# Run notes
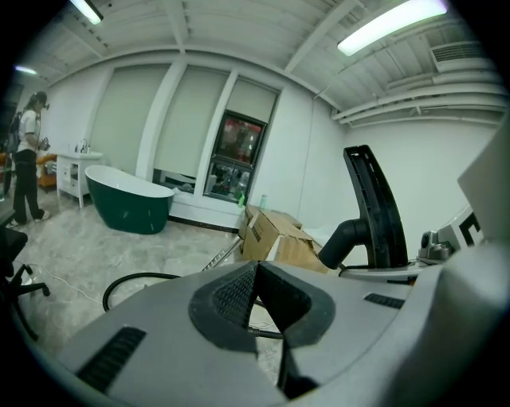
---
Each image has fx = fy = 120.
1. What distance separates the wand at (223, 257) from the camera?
Looking through the camera, the wand at (223, 257) is about 0.39 m away.
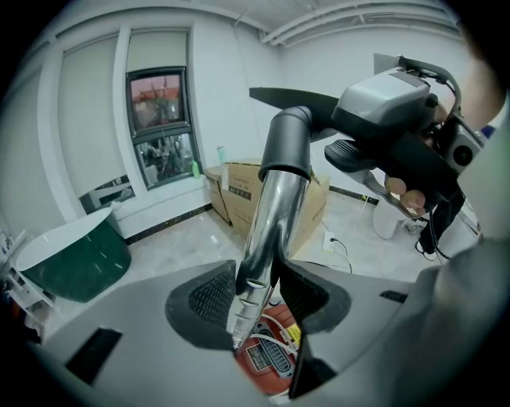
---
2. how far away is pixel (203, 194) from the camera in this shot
Pixel (203, 194) is at a depth of 1.43 m.
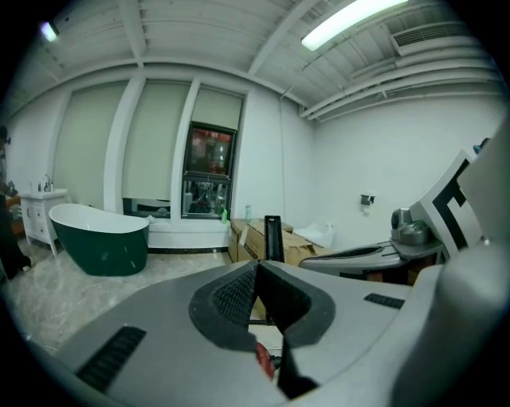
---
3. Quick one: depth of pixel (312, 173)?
Relative to the camera, pixel (312, 173) sits at a depth of 2.24 m.
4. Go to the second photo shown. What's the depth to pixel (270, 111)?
The distance from the camera to pixel (270, 111) is 1.62 m.
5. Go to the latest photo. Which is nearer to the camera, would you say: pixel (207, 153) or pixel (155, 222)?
Comparing pixel (207, 153) and pixel (155, 222), the smaller distance from the camera belongs to pixel (155, 222).
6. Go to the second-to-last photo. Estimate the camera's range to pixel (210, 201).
Pixel (210, 201) has a depth from the camera of 1.52 m.
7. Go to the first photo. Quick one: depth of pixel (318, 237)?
The picture puts pixel (318, 237) at a depth of 1.54 m.
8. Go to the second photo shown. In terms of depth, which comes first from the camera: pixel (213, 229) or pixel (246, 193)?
Between pixel (246, 193) and pixel (213, 229), the nearer to the camera turns out to be pixel (246, 193).
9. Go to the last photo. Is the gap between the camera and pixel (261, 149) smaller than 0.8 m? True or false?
false
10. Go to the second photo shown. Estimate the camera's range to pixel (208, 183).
The picture puts pixel (208, 183) at a depth of 1.22 m.
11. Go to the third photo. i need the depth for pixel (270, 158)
Seen from the camera, pixel (270, 158) lies at a depth of 1.83 m.
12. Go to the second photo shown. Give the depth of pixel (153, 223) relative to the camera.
Pixel (153, 223) lies at roughly 1.11 m from the camera.
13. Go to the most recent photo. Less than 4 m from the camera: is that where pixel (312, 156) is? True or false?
true
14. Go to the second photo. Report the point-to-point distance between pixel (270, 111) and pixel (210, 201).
The distance of pixel (270, 111) from pixel (210, 201) is about 1.63 m.
